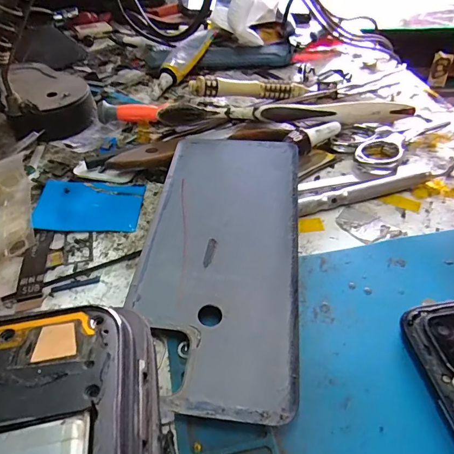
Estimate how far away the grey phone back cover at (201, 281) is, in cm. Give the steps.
Opposite edges: (210, 138), (210, 419)
Physical size ≈ 13.8 cm
Size in the image = 419 - 138 = 281 px
Focal length ≈ 380 px
Depth = focal length × physical size / size in the image = 380 × 13.8 / 281 = 18.7 cm
